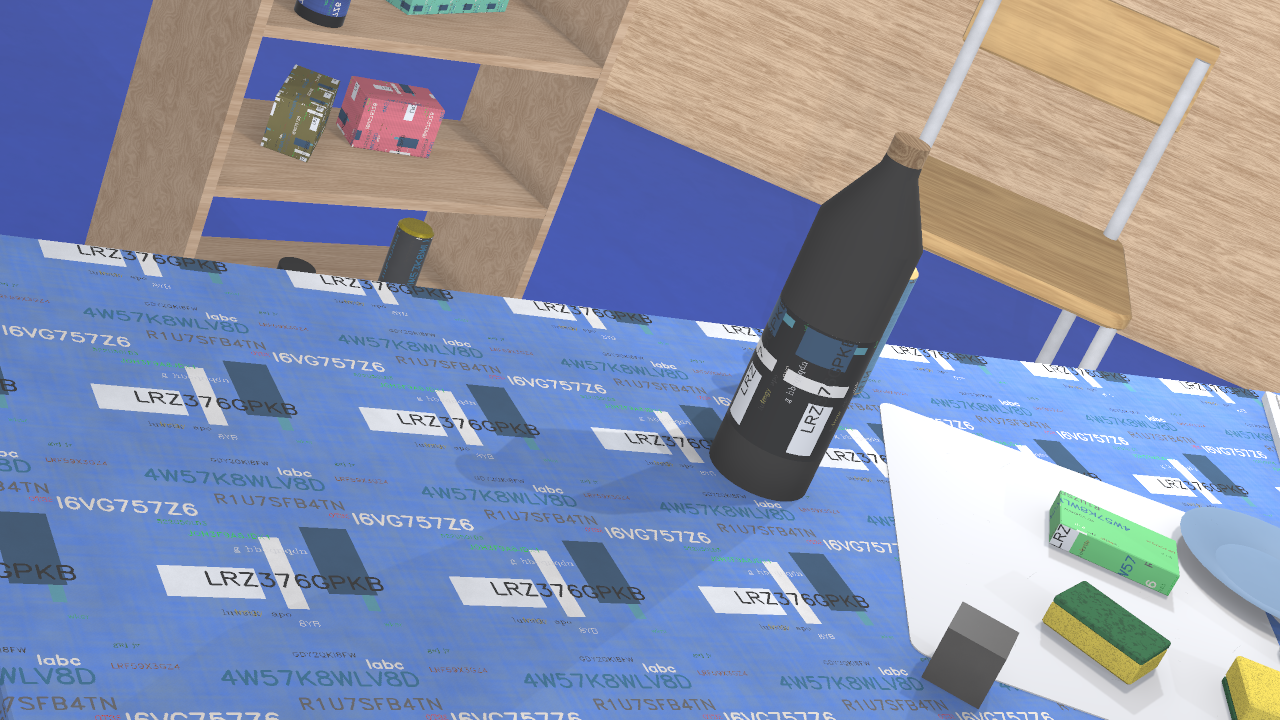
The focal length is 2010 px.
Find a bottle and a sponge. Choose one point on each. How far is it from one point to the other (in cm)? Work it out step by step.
Bottle: at (824, 328), depth ≈ 156.8 cm
Sponge: at (1106, 632), depth ≈ 159.2 cm
Gap across the image ≈ 32.9 cm
Depth gap = 159.2 - 156.8 = 2.4 cm
Total distance = √(gap across the image² + depth gap²) = √(32.9² + 2.4²) = 33.0 cm
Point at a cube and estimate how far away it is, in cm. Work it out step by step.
Location: (970, 655)
Edge pixels: (949, 692), (991, 618)
Size in pixels = √((991 - 949)² + (692 - 618)²) = 85 px
Actual size ≈ 6.3 cm
Depth = focal length × actual size / size in pixels = 2010 × 6.3 / 85 = 149.0 cm
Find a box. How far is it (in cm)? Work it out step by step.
Location: (1113, 543)
Edge pixels: (1050, 514), (1178, 571)
Size in pixels = √((1178 - 1050)² + (571 - 514)²) = 140 px
Actual size ≈ 12.0 cm
Depth = focal length × actual size / size in pixels = 2010 × 12.0 / 140 = 172.3 cm
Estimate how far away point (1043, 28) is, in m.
3.566
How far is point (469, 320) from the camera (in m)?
1.715
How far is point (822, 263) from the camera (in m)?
1.556
